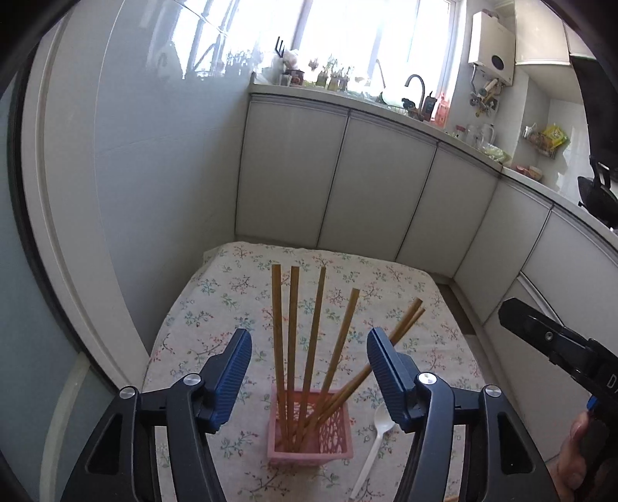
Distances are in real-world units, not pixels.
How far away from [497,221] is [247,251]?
3.650ft

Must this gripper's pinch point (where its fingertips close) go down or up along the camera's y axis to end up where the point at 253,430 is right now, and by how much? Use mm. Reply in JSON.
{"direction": "down", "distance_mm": 169}

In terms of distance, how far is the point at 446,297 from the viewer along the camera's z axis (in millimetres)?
1170

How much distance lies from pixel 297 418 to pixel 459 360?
15.06 inches

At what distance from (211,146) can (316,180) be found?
0.47m

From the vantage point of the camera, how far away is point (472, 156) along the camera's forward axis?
0.80m

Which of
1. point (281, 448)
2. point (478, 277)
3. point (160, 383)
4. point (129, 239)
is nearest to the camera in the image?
point (281, 448)

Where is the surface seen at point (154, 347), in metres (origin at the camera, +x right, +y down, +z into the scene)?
(-0.239, 0.116, 0.294)

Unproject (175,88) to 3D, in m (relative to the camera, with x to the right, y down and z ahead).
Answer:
(-0.275, -0.373, 0.318)

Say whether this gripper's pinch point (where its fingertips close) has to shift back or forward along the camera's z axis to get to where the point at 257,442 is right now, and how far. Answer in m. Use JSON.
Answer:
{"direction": "forward", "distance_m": 0.107}

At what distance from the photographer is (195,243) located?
67.1 cm

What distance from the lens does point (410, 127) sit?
0.78 metres

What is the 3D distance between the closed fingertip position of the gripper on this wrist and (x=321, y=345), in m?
0.28

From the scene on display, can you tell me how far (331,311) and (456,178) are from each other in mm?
906

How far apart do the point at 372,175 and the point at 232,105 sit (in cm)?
61.9

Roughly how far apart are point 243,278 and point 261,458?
0.35 meters

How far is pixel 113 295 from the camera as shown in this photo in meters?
0.19

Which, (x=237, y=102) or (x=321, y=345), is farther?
(x=237, y=102)

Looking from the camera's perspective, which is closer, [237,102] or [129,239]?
[129,239]

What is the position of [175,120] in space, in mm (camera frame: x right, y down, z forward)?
(-288, -324, 374)

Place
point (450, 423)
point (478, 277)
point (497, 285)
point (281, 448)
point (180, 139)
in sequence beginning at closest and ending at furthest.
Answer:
point (450, 423) < point (281, 448) < point (180, 139) < point (497, 285) < point (478, 277)

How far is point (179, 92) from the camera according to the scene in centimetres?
33.5

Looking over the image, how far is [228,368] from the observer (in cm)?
8.2

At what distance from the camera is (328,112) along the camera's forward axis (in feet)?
2.55

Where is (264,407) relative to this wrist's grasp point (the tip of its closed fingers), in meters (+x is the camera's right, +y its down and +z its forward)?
(-0.062, 0.149, 0.151)

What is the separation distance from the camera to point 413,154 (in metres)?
0.85

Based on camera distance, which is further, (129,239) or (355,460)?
(129,239)
